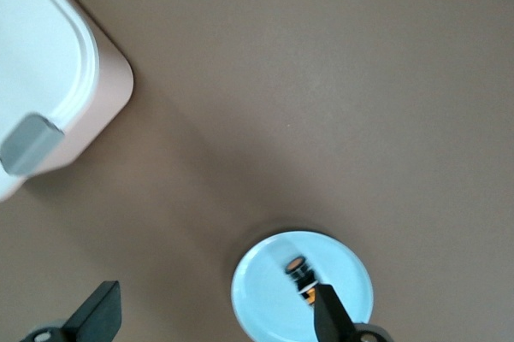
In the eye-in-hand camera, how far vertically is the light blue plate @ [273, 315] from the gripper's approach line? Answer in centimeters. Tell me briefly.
17.7 centimeters down relative to the gripper axis.
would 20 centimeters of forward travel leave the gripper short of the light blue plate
Yes.
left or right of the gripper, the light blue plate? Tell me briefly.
Right, as far as I can tell.
